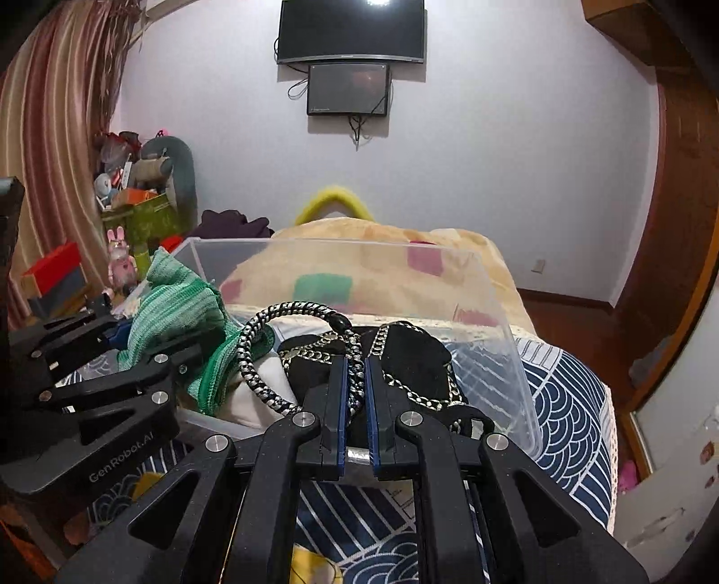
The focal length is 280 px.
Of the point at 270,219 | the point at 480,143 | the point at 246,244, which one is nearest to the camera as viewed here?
the point at 246,244

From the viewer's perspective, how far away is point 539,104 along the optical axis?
0.95m

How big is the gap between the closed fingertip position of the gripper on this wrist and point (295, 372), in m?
0.03

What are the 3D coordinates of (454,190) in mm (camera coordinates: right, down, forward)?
(540, -569, 1321)

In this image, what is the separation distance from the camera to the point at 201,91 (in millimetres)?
1114

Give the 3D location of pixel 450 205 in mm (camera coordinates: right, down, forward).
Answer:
(529, -500, 1370)

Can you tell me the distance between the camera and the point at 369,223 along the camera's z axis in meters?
0.72

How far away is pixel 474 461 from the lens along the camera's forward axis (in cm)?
6.1

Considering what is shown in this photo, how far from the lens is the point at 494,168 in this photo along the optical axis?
1.21m

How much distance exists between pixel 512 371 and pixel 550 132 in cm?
164.5

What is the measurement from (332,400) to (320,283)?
0.15 metres

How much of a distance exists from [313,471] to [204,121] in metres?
1.81

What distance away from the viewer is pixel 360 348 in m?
0.13

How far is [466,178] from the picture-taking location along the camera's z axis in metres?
1.27

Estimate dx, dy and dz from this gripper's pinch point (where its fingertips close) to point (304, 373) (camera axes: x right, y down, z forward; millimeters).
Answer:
(-24, 0, 2)

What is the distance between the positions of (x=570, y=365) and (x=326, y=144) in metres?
1.43

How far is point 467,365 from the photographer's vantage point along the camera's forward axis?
185 millimetres

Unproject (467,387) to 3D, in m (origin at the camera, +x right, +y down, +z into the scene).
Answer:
(0.080, 0.062, 0.175)

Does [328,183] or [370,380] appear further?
[328,183]

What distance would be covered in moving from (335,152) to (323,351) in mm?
1402

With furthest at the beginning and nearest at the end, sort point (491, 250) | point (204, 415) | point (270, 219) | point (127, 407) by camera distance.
1. point (270, 219)
2. point (491, 250)
3. point (204, 415)
4. point (127, 407)

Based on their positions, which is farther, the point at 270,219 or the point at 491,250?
the point at 270,219

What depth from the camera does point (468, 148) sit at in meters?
1.19

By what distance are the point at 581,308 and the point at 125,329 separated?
7.546 feet

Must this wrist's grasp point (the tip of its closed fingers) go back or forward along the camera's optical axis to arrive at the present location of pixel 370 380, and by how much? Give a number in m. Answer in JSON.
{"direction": "back", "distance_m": 0.030}

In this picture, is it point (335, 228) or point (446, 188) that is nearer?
point (335, 228)

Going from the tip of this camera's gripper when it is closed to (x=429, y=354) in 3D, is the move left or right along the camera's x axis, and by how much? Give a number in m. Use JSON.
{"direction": "right", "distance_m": 0.039}
